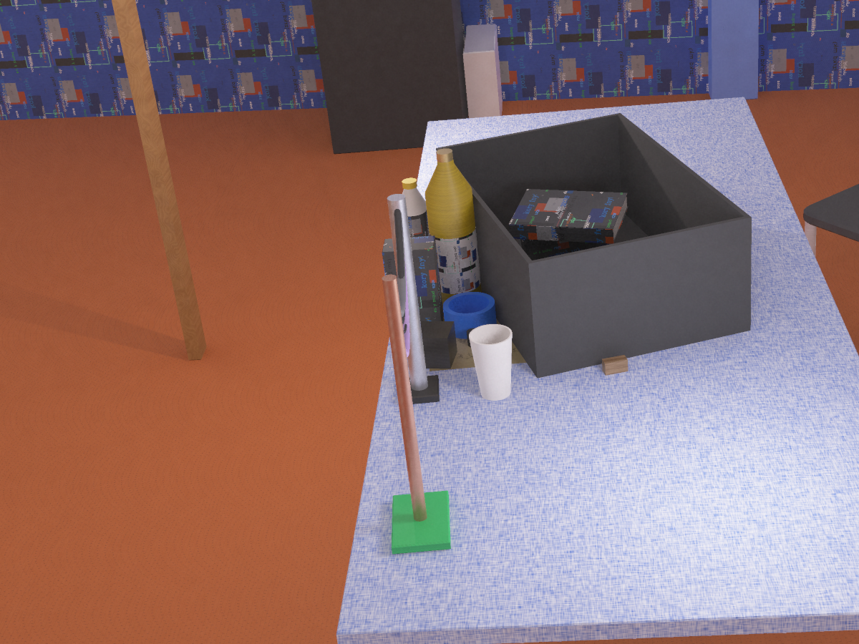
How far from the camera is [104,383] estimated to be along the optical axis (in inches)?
152.81

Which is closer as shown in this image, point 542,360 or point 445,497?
point 445,497

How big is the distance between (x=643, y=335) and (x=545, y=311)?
196 millimetres

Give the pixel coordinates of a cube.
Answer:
(439, 343)

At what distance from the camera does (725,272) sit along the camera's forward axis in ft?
7.683

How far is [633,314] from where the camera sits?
2.332m

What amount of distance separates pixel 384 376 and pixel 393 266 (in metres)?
0.212

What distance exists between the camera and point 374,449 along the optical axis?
2.193 meters

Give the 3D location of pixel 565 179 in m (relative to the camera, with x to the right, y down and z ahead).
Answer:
(0.287, -0.299, 2.853)

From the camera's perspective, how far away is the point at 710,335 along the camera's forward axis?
2.392 metres

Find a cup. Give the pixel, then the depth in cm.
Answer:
[492, 360], 224.2 cm

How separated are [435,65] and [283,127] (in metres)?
0.849

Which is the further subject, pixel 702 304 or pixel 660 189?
pixel 660 189

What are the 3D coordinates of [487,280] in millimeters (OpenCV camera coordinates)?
(110, -79, 2549)

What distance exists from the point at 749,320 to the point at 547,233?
0.425m

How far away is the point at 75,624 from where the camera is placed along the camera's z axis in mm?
2941

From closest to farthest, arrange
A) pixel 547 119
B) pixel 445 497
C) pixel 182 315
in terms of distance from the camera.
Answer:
pixel 445 497 < pixel 547 119 < pixel 182 315

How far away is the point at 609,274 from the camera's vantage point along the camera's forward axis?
7.495ft

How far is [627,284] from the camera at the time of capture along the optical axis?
7.553 feet
